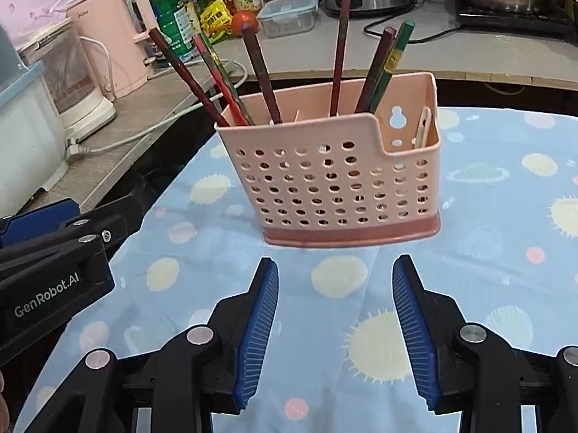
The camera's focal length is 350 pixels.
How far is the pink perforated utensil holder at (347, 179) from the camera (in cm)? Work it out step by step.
Physical size ≈ 17.8 cm
Edge pixels: (239, 176), (439, 153)
Size in the image = √((439 - 239)² + (176 - 153)²) = 201 px
Depth = focal length × physical size / size in the image = 350 × 17.8 / 201 = 31.0 cm
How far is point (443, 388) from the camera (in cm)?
6.3
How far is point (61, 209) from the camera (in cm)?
15.5
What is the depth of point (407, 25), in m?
0.204
